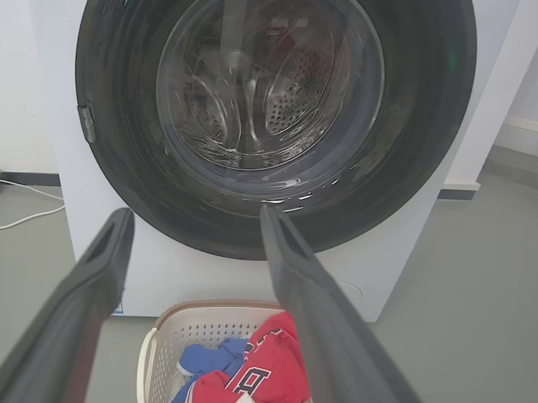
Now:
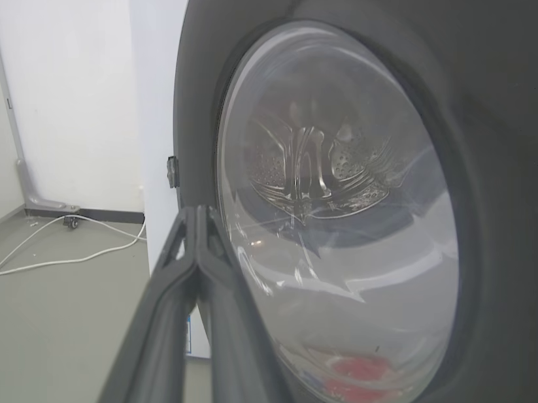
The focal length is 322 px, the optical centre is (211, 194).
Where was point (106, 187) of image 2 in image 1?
[30, 147]
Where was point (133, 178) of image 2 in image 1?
[60, 137]
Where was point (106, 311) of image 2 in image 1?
[32, 279]
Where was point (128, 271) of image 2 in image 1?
[58, 236]
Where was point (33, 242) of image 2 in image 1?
out of view
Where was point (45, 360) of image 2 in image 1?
out of view
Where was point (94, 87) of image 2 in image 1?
[6, 32]
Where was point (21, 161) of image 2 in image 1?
out of view
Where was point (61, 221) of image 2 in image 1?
out of view
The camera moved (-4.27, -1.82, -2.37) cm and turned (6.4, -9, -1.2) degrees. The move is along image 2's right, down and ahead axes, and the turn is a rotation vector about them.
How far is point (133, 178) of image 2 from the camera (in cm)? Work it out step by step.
In image 1: (60, 137)
Lens distortion: small
Without the rotation = (60, 137) rotated by (-6.4, 9, 1.2) degrees = (120, 173)
Shift in x = 120 - 133 = -13 px
Pixels from centre = 120 - 211 = -91 px
Depth = (focal length * move right - pixels from centre * move ahead) / shift = (322 * (-4.27) - (-91) * (-2.37)) / (-13) = (-1374.94 - 215.67) / (-13) = -1590.61 / (-13) = 122.4 cm
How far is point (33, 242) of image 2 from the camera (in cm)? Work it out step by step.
In image 1: out of view, so can't triangulate
Estimated depth: about 116.4 cm
